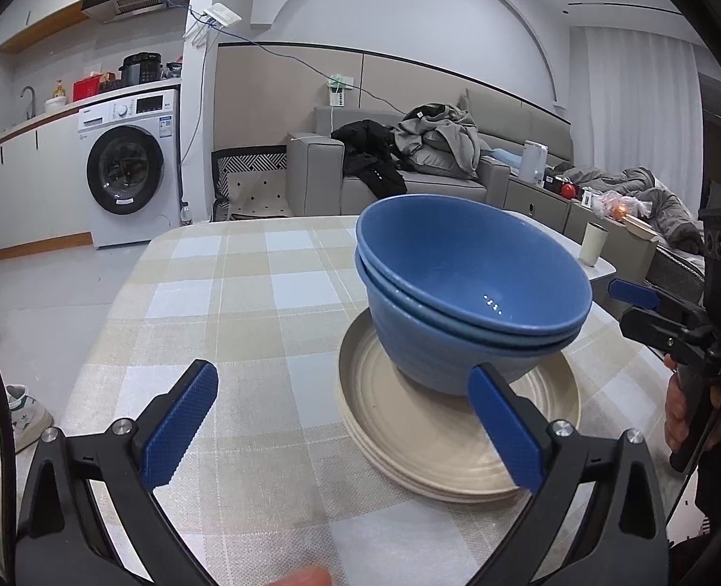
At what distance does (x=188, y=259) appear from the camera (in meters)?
0.49

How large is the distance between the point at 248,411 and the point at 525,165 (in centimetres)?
229.8

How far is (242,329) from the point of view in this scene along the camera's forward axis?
0.35 metres

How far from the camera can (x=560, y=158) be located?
10.966ft

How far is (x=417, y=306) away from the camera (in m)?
0.16

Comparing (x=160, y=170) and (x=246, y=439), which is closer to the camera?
(x=246, y=439)

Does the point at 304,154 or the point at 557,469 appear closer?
the point at 557,469

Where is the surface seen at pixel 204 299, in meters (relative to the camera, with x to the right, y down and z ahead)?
(-0.223, 0.012, 0.393)

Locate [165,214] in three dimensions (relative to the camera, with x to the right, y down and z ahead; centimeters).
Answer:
(-132.7, -52.3, 169.9)

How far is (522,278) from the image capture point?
25.1cm

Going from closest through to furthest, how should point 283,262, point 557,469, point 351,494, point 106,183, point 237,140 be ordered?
point 557,469 < point 351,494 < point 283,262 < point 106,183 < point 237,140

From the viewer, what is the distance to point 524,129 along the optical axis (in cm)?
299.7

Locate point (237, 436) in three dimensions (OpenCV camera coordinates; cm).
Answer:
(-10.5, 12.8, 22.7)

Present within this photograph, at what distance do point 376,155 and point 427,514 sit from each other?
2.13 metres

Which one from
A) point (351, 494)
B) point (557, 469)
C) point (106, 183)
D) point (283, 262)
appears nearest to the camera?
point (557, 469)

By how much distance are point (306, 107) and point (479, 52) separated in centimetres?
222.1

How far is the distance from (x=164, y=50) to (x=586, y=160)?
16.423ft

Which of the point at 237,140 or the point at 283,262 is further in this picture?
the point at 237,140

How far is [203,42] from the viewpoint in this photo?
3.880 ft

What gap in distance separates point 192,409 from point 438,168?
2.55 meters

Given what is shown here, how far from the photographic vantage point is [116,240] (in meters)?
1.64

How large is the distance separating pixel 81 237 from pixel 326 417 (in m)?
2.64

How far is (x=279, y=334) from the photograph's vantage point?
35.6cm
